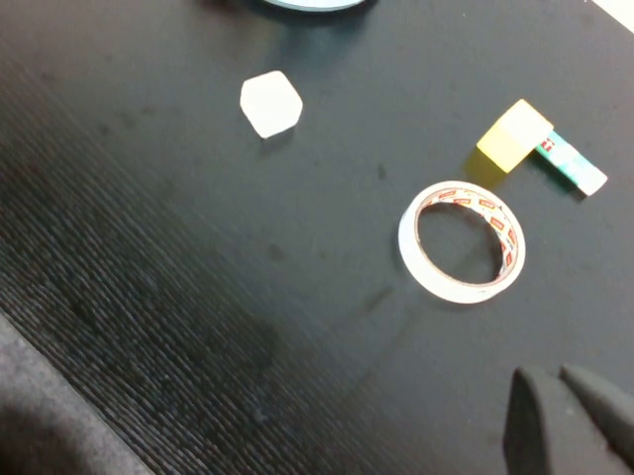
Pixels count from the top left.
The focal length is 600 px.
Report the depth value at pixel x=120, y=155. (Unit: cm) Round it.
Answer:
Roughly 44 centimeters.
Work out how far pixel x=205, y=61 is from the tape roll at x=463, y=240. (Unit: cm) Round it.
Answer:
Roughly 26 centimeters.
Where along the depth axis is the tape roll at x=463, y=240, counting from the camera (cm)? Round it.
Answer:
Roughly 48 centimeters.
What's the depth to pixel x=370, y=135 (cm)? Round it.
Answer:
Roughly 51 centimeters.
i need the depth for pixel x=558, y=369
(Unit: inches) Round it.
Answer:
Roughly 18 inches.
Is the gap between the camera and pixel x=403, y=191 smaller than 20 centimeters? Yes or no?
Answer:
No.
